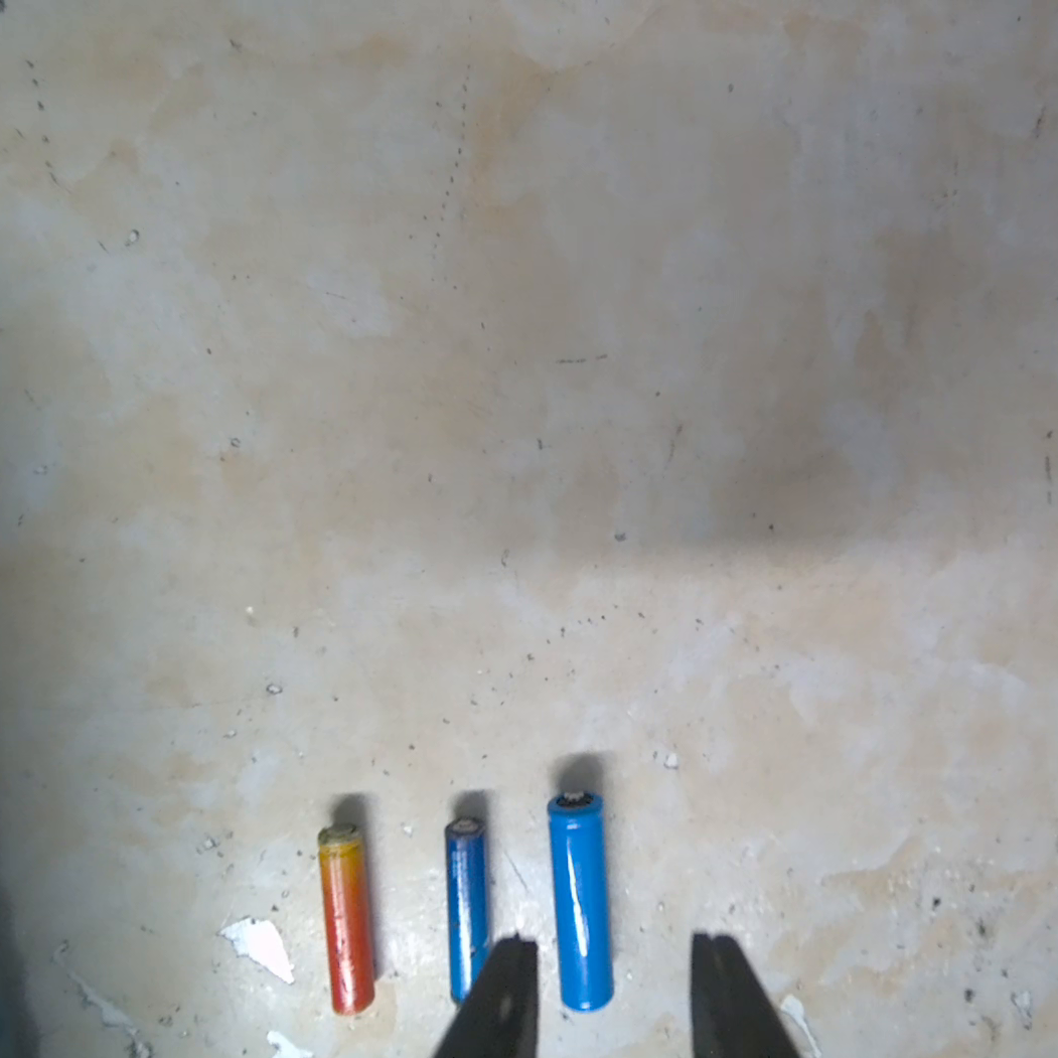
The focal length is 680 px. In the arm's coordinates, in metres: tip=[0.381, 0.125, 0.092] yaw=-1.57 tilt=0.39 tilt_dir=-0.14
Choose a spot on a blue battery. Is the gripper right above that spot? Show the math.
Blue battery: pixel (576, 815)
Spot straight below the gripper: (569, 788)
Offset right in the image ~ 0.002 m
Offset up in the image ~ -0.004 m
Image right, in the arm's axes = (cos(yaw), sin(yaw)) = (cos(-1.57), sin(-1.57)) = (0.001, -1.000)
Image up, in the arm's axes = (-sin(yaw), cos(yaw)) = (1.000, 0.001)
Move = offset right * image right + offset up * image up = 0.002 * (0.001, -1.000) + (-0.004) * (1.000, 0.001) = (-0.004, -0.002) m
Goal = tip + move = (0.381, 0.125) + (-0.004, -0.002) = (0.377, 0.123) m
Length of the move = sqrt((-0.004)**2 + (-0.002)**2) = 0.004 m
Lined up (within 0.02 m)? 0.004 < 0.02, so yes
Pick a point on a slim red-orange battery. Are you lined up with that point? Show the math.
Slim red-orange battery: pixel (340, 845)
Spot straight below the gripper: (569, 788)
Offset right in the image ~ -0.055 m
Offset up in the image ~ -0.011 m
Image right, in the arm's axes = (cos(yaw), sin(yaw)) = (cos(-1.57), sin(-1.57)) = (0.001, -1.000)
Image up, in the arm's axes = (-sin(yaw), cos(yaw)) = (1.000, 0.001)
Move = offset right * image right + offset up * image up = -0.055 * (0.001, -1.000) + (-0.011) * (1.000, 0.001) = (-0.011, 0.055) m
Goal = tip + move = (0.381, 0.125) + (-0.011, 0.055) = (0.370, 0.180) m
Length of the move = sqrt((-0.011)**2 + 0.055**2) = 0.056 m
Lined up (within 0.02 m)? 0.056 >= 0.02, so no
